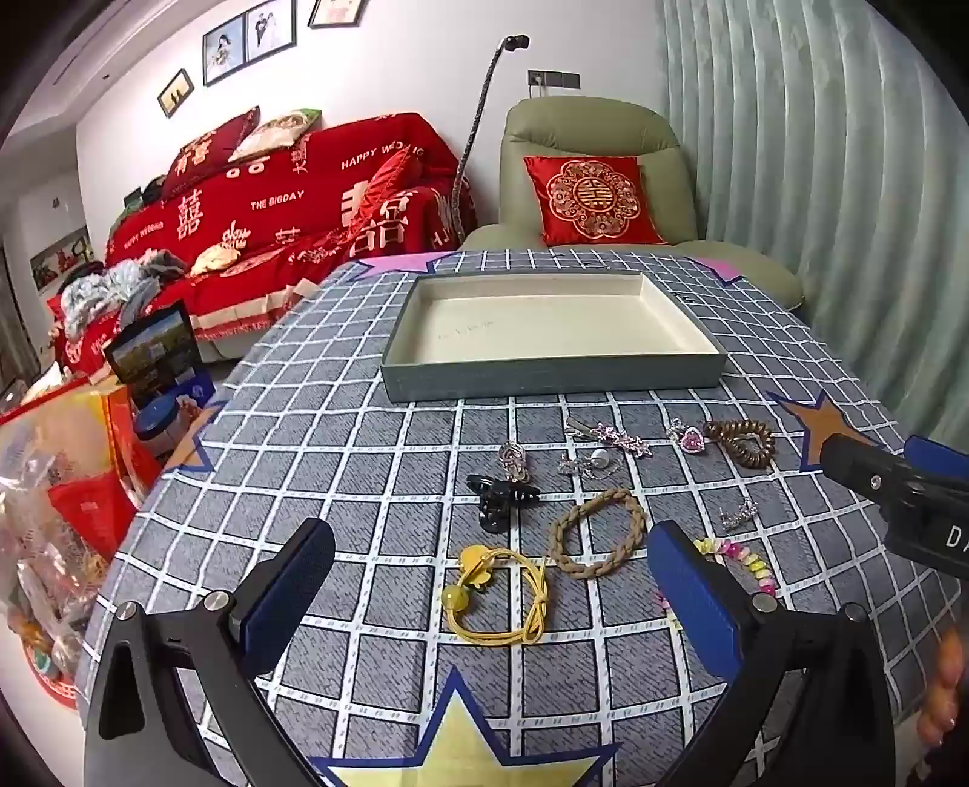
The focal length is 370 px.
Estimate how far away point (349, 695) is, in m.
0.128
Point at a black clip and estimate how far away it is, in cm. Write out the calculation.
Position in the image: (496, 496)
Edge pixels: (495, 533), (504, 480)
Apparent size = sqrt((504 - 495)^2 + (533 - 480)^2) = 54 px
Physical size ≈ 3.0 cm
Distance = focal length * physical size / apparent size = 370 * 3.0 / 54 = 20.6 cm
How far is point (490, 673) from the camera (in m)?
0.140
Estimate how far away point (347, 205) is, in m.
1.363
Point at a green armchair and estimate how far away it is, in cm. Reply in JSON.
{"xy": [563, 126], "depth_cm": 107.7}
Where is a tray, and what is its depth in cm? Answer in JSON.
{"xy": [516, 332], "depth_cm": 36.7}
